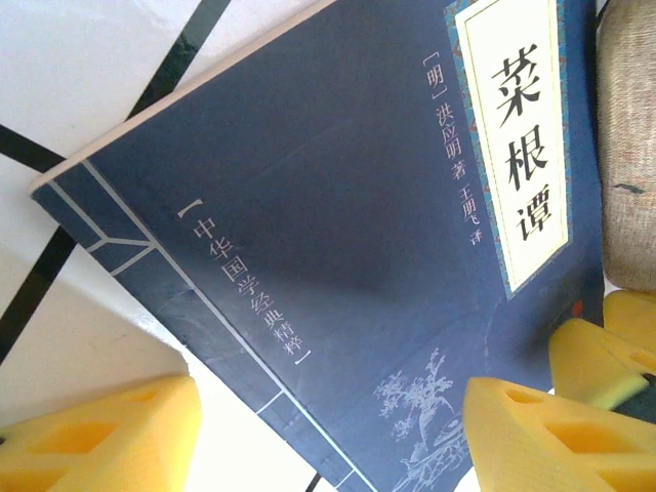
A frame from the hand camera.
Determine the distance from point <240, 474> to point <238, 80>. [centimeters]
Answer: About 10.1 centimeters
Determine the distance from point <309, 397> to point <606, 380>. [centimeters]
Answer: About 9.8 centimeters
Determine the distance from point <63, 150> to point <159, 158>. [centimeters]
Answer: About 1.5 centimeters
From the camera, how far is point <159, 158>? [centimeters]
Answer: About 6.8 centimeters
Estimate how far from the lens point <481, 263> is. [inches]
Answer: About 4.9 inches
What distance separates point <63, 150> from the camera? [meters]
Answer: About 0.065 meters
